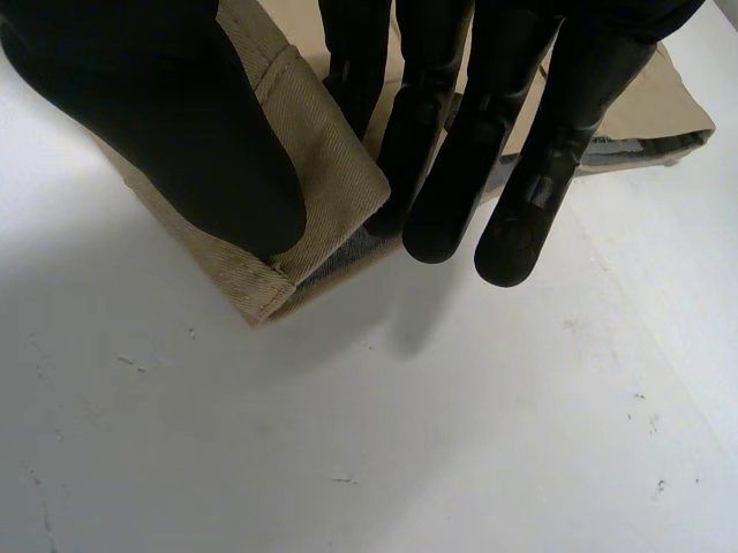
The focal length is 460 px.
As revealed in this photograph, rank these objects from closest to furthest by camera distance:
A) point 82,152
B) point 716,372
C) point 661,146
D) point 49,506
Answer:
point 49,506 → point 82,152 → point 716,372 → point 661,146

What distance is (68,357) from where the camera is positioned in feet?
0.349

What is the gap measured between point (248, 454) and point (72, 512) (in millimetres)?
38

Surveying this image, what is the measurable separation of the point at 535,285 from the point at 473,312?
0.039 metres

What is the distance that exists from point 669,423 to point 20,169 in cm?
25.1

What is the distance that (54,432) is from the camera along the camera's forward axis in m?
0.100

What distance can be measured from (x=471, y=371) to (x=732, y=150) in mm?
360

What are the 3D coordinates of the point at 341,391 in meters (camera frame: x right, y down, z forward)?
(-0.007, 0.034, 0.132)

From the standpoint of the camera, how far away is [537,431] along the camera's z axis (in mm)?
159

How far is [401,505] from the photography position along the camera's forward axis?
12.7cm

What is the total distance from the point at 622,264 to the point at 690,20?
40.6 cm

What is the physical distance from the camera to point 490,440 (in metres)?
0.149

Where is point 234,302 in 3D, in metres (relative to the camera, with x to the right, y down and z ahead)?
(-0.036, 0.008, 0.127)

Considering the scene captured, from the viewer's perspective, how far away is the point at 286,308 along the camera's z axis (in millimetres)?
135

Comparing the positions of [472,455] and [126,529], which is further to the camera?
[472,455]

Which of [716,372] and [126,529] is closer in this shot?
[126,529]

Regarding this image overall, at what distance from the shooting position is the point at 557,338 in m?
0.183

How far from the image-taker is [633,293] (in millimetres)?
220

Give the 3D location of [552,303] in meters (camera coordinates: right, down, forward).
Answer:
(0.079, 0.013, 0.190)

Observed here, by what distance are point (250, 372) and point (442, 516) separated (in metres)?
0.069

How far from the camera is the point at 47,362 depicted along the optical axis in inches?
4.10

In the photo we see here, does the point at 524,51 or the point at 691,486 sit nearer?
the point at 524,51

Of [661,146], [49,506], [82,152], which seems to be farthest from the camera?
[661,146]
